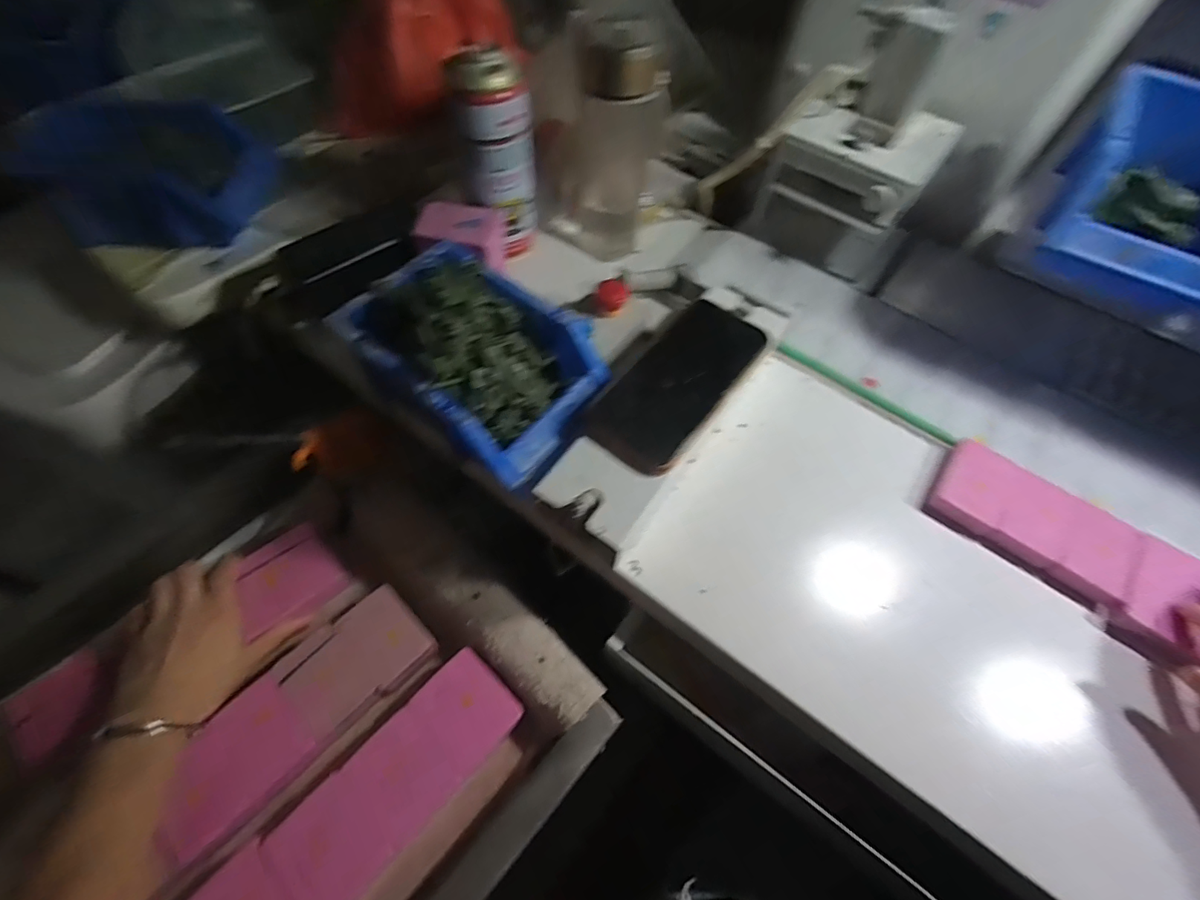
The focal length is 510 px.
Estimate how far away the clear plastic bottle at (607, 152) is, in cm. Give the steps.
Opposite edges: (599, 16), (599, 258)
Real size across the view ≈ 23.4 cm
Size in the image = 258 − 16 = 242 px
Distance = focal length × real size ÷ size in the image = 510 × 23.4 ÷ 242 = 49.3 cm
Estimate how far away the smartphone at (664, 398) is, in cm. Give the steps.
Opposite edges: (733, 310), (614, 456)
Real size across the view ≈ 14.3 cm
Size in the image = √((733 − 614)² + (456 − 310)²) = 188 px
Distance = focal length × real size ÷ size in the image = 510 × 14.3 ÷ 188 = 38.8 cm
